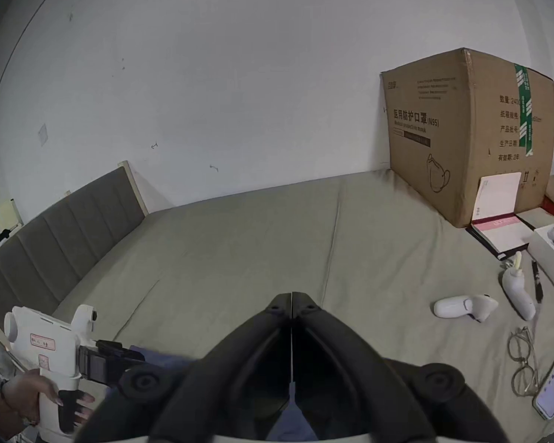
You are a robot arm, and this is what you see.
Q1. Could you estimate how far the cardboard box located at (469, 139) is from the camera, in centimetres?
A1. Maybe 35.0 cm.

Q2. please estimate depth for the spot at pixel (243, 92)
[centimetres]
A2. Around 87.9 cm.

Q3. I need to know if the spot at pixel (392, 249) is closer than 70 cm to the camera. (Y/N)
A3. Y.

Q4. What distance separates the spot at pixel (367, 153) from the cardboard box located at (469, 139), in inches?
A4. It's about 25.0 in.

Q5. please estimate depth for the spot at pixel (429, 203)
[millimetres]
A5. Depth: 613 mm.

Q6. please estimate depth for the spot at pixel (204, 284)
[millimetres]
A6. 534 mm.

